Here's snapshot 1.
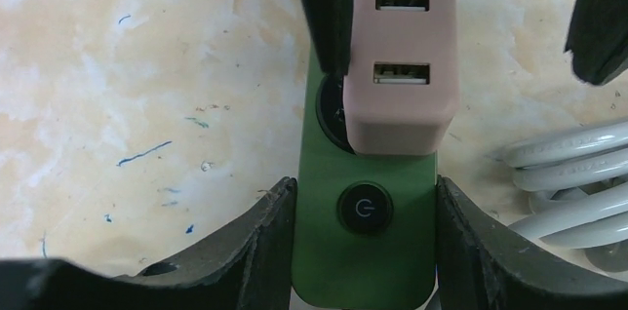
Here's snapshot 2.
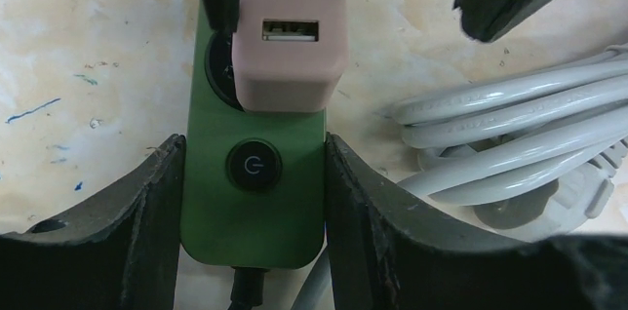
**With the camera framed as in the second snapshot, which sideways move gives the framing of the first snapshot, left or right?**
Left

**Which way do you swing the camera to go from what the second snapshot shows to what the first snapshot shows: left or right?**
Left

